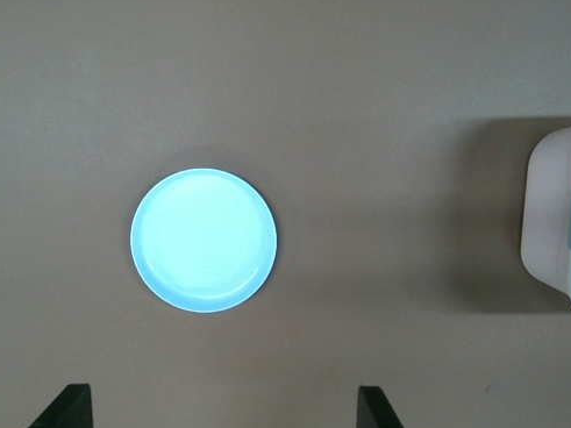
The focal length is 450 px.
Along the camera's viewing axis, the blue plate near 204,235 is 0.589 m out.
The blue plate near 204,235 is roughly 0.187 m across.
